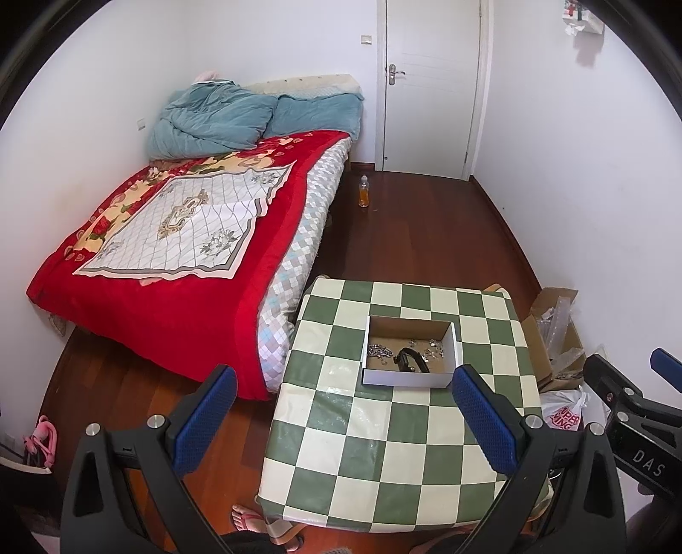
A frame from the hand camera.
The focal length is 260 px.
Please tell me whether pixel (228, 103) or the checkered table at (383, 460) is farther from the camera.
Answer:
Pixel (228, 103)
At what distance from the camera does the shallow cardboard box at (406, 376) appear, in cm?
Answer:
45.2 centimetres
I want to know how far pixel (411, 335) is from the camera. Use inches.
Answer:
21.7 inches
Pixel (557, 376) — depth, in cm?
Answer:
73.5 centimetres
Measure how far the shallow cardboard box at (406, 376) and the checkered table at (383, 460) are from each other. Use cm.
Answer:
16.2 centimetres
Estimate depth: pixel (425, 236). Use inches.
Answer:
61.9 inches
